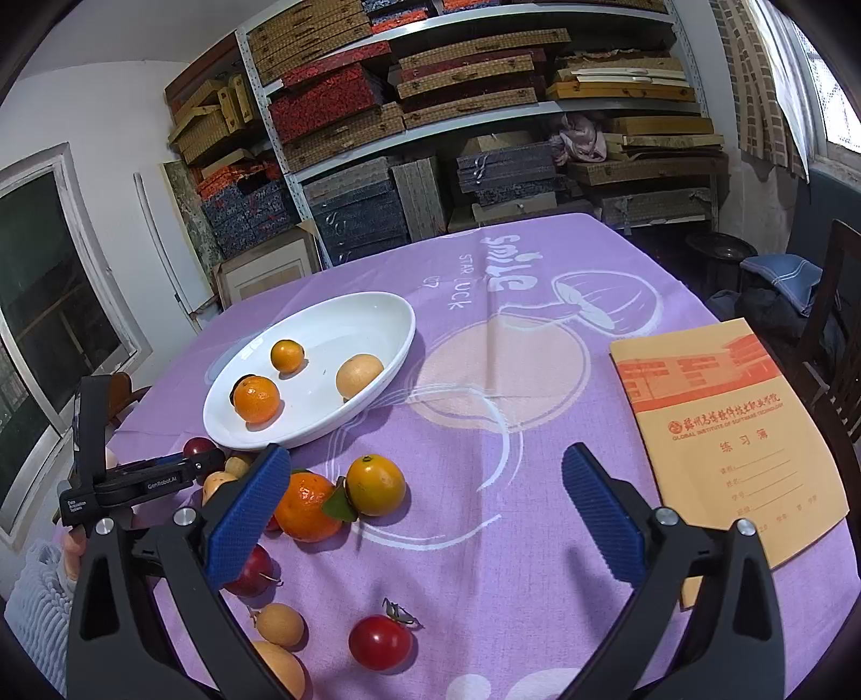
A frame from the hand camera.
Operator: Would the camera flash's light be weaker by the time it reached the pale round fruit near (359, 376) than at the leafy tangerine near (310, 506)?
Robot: yes
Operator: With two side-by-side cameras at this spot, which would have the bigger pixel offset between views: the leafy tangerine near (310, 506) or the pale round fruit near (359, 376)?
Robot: the leafy tangerine
